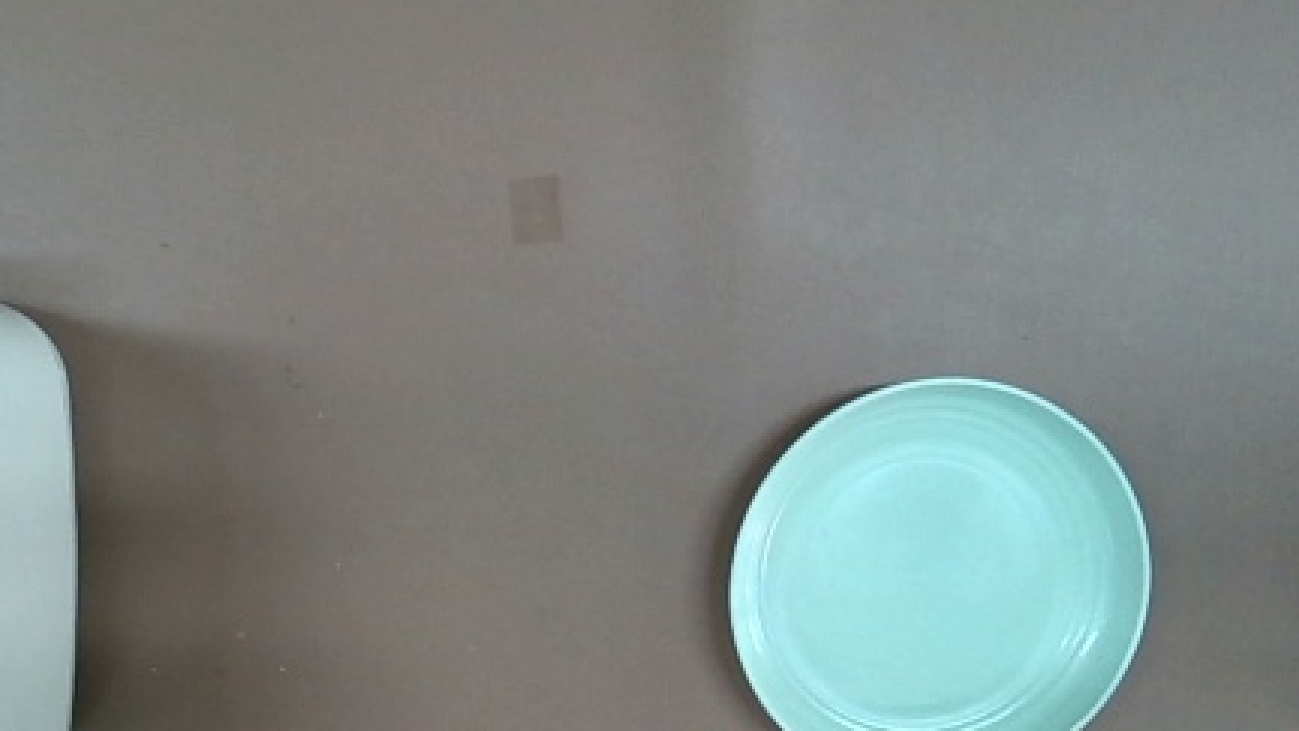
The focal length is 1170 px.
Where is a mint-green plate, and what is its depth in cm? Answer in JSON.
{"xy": [939, 579], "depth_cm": 56.4}
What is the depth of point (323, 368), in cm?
56.3
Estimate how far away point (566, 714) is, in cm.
58.4
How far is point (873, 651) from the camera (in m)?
0.569
